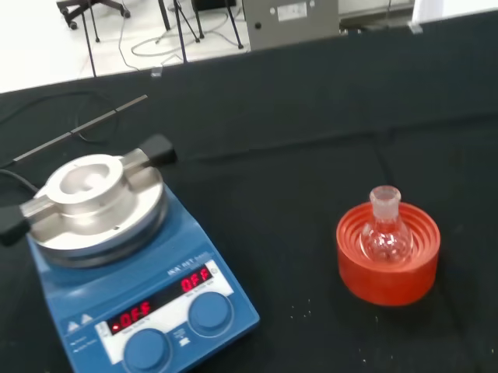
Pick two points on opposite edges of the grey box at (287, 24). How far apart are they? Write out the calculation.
Real span ≈ 42.5 cm
Opposite edges: (247, 24), (338, 24)
Span in pixels = 338 - 247 = 91 px
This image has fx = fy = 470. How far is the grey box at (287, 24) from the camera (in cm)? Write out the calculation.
Depth = focal length * real span / span in pixels = 470 * 42.5 / 91 = 219.5 cm
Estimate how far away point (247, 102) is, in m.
0.783
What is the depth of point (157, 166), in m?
0.507
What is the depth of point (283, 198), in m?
0.589
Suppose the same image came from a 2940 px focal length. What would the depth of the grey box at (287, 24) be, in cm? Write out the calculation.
Depth = focal length * real span / span in pixels = 2940 * 42.5 / 91 = 1373.1 cm
